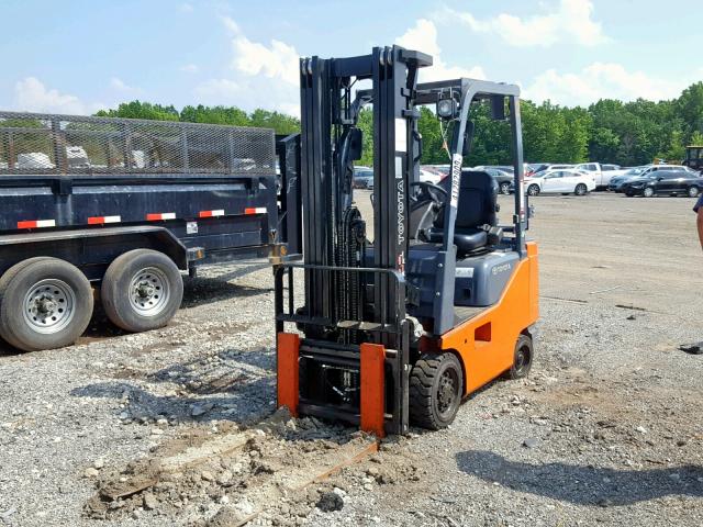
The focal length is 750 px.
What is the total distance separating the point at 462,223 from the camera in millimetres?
6387

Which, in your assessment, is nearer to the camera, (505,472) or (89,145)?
(505,472)

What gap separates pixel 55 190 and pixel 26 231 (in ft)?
1.79

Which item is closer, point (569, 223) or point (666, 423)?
point (666, 423)

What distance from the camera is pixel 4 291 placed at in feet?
25.6

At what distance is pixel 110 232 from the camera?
876 centimetres

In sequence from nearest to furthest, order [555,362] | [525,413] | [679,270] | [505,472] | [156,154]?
[505,472], [525,413], [555,362], [156,154], [679,270]

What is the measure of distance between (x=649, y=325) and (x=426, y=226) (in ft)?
13.1

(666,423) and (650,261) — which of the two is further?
(650,261)

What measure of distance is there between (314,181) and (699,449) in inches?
129

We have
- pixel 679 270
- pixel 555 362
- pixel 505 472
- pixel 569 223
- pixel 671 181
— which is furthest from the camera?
pixel 671 181

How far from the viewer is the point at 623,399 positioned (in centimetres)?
632

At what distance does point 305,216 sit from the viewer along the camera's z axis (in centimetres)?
551

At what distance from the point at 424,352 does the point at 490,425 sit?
81 centimetres

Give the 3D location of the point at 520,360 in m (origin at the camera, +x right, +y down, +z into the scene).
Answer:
(1.55, 0.90, 6.91)

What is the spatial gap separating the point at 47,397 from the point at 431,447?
3359 mm

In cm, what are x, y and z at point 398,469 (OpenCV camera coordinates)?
(30, 132, 481)

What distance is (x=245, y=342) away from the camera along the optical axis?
26.9 ft

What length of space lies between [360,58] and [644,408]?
3568 mm

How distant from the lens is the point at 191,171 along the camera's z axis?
985 cm

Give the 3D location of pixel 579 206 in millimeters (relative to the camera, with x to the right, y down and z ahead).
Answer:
(9052, -2247, 29781)

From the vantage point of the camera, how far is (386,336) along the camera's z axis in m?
5.38

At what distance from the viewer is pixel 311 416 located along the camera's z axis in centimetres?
557
